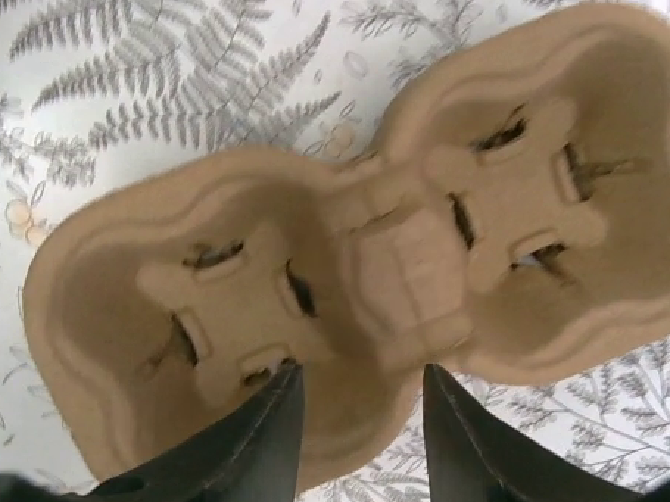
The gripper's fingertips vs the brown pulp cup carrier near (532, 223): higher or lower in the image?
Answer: In the image, the gripper's fingertips appear lower than the brown pulp cup carrier near (532, 223).
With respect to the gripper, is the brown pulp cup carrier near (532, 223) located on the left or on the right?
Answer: Right, I think.
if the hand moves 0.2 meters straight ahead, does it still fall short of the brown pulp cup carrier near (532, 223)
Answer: No
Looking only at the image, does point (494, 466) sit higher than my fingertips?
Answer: No.
